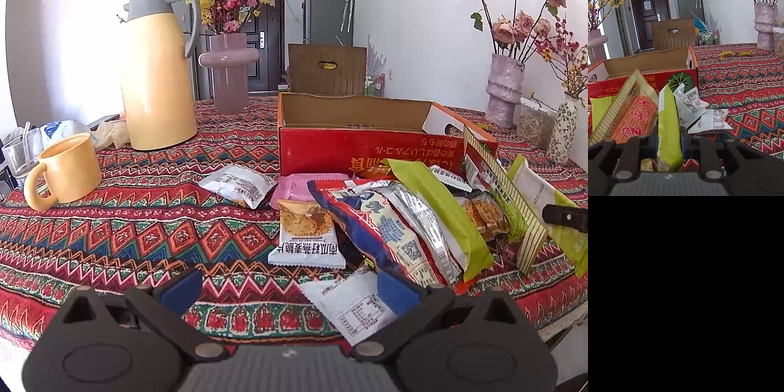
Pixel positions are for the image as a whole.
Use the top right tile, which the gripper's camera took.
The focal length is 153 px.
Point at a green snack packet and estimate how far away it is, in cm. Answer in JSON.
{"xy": [668, 120], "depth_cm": 12.2}
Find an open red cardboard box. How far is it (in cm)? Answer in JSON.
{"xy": [604, 91], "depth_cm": 33.0}
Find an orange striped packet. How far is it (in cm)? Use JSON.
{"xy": [632, 116], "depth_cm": 20.4}
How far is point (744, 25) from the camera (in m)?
1.111
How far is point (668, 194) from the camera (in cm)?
4.5
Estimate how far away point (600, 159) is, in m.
0.065
